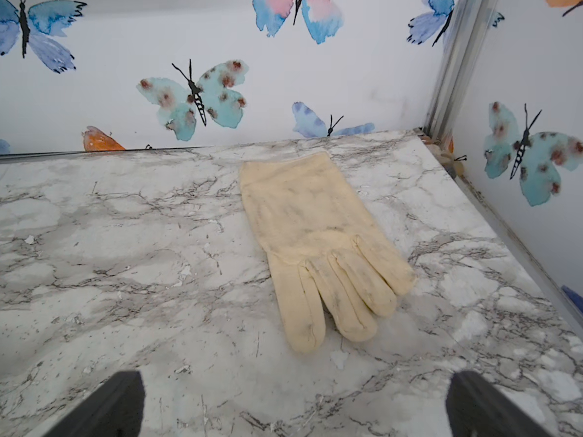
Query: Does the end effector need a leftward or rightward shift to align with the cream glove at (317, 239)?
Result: Right, that's it.
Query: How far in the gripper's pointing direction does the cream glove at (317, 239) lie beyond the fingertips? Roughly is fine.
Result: Looks like 23 centimeters.
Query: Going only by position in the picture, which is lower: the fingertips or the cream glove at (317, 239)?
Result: In the picture, the fingertips appear lower than the cream glove at (317, 239).
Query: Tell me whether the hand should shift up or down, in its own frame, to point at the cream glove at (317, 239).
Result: The gripper should go down.
